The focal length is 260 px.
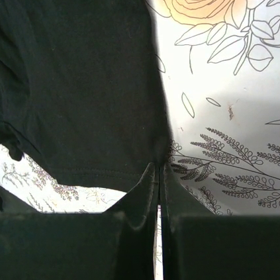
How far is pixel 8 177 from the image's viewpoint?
0.356m

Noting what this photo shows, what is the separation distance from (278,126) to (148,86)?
6.4 cm

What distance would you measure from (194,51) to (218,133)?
0.039 metres

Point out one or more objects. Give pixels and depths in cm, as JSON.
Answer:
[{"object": "black fabric", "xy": [63, 72], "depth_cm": 17.1}]

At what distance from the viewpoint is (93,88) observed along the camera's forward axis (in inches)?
6.24

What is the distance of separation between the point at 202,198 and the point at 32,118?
0.511ft

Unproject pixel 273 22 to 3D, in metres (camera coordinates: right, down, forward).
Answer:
(0.046, -0.041, 0.085)

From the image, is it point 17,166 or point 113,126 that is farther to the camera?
point 17,166

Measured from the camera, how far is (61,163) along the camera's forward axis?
226 mm

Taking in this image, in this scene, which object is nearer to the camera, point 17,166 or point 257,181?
point 257,181

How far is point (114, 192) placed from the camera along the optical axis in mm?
202

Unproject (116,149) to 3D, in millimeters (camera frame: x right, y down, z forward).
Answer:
(-15, 6, 171)

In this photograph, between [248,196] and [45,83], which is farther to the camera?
[45,83]

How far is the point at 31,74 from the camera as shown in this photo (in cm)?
19.7

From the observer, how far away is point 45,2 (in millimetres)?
152

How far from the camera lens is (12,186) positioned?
0.363 m

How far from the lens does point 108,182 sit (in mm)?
196

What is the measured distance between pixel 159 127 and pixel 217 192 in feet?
0.152
